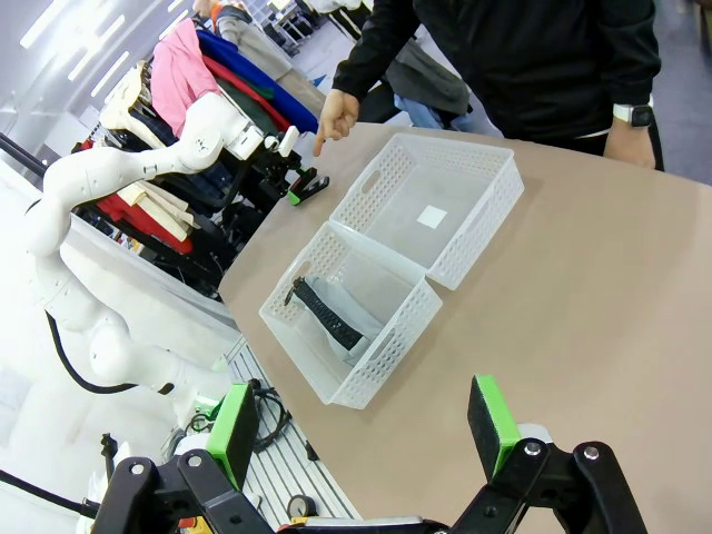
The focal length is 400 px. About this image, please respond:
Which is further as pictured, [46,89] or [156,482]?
[46,89]

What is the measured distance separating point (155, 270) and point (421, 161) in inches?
74.70

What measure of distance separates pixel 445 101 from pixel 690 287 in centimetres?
194.7

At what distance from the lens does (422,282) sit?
507 millimetres

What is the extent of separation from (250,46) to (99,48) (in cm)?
234.8

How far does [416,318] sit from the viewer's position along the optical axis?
0.534 metres

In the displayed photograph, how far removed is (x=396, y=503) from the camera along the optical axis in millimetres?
443

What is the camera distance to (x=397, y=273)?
0.632 meters

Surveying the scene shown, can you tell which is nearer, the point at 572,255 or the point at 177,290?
the point at 572,255

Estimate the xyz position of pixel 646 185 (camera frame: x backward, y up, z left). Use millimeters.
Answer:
(-423, 117, -380)

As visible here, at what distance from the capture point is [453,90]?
78.70 inches

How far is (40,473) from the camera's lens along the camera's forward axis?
4.817 ft

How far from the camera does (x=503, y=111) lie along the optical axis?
65.2cm

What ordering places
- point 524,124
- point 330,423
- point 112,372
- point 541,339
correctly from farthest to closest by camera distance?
1. point 112,372
2. point 524,124
3. point 330,423
4. point 541,339

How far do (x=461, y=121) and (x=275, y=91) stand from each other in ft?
3.445

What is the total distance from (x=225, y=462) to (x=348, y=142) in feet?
3.281

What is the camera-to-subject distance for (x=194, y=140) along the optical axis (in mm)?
801

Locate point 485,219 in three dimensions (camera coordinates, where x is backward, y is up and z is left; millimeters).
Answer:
(-532, 75, -177)

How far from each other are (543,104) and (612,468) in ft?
2.123

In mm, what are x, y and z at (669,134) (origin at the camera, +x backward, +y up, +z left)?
(-1342, 631, -1402)

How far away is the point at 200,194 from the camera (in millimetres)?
2050

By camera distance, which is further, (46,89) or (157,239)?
(46,89)

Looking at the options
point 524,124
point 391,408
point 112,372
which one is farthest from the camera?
point 112,372
